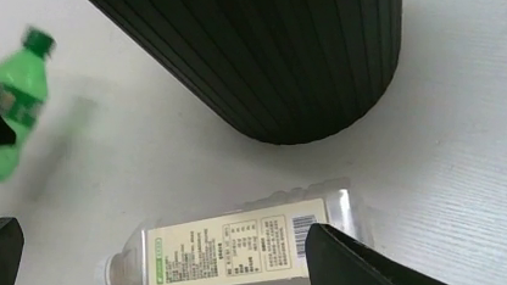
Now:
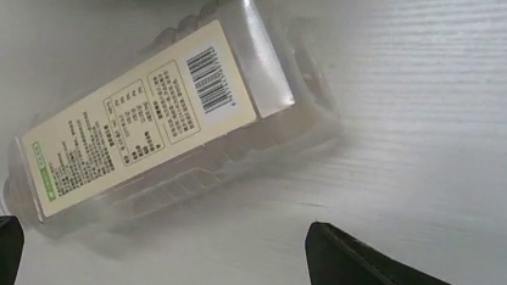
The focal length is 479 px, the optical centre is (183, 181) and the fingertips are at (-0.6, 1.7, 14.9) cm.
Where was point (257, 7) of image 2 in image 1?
[350, 199]
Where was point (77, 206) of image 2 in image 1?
out of view
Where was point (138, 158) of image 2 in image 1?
[238, 273]
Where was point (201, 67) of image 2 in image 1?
[302, 226]
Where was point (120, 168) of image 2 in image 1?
[222, 276]
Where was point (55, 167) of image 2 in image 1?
[170, 260]
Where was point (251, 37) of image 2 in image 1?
[343, 218]
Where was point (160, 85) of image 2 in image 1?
[269, 228]
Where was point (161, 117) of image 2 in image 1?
[264, 250]
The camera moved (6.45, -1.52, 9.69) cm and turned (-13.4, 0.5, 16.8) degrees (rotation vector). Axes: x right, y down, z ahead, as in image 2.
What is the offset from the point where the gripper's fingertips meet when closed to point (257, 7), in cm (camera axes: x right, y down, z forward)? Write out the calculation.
In image 1: (350, 199)
Lens distortion: small
Corrected for the turn = (350, 199) rotated by (13.4, -0.5, -16.8) degrees = (332, 37)
Shift in x = 332 - 257 = 75 px
Pixels from centre = 332 - 183 = 149 px
Depth = (focal length * move right - pixels from centre * move ahead) / shift = (479 * 6.45 - 149 * 9.69) / 75 = (3089.55 - 1443.81) / 75 = 1645.74 / 75 = 21.9 cm
Right of the camera = (x - centre x) * depth / focal length = (257 - 183) * 21.9 / 479 = 3.4 cm
Down from the camera = (y - centre y) * depth / focal length = (7 - 181) * 21.9 / 479 = -8.0 cm
Offset = (right, down, depth) - fingertips = (3.4, -8.0, 21.9) - (-0.6, 1.7, 14.9) = (4.0, -9.7, 7.0) cm
Between the fingers? no
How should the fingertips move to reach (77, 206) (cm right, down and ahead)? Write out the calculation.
In image 1: out of view, so can't triangulate
Depth ~ 26.5 cm
Right of the camera = (x - centre x) * depth / focal length = (77 - 183) * 26.5 / 479 = -5.9 cm
Down from the camera = (y - centre y) * depth / focal length = (206 - 181) * 26.5 / 479 = 1.4 cm
Offset = (right, down, depth) - fingertips = (-5.9, 1.4, 26.5) - (-0.6, 1.7, 14.9) = (-5.3, -0.3, 11.6) cm
Between the fingers? no
